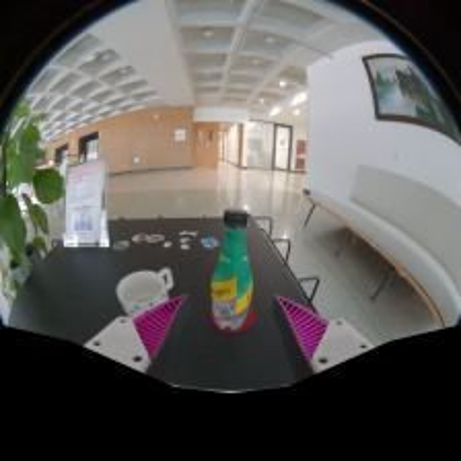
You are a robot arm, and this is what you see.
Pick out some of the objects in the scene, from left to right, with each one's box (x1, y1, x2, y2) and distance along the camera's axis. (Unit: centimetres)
- clear acrylic sign holder: [64, 154, 109, 247], 47.9 cm
- small sticker: [113, 241, 130, 251], 53.2 cm
- white mug: [115, 268, 173, 319], 29.6 cm
- small sticker: [132, 233, 148, 243], 60.0 cm
- wooden door: [193, 123, 220, 169], 675.5 cm
- small sticker: [202, 237, 220, 249], 60.0 cm
- red coaster: [208, 307, 255, 333], 31.1 cm
- green bottle: [212, 208, 253, 333], 23.4 cm

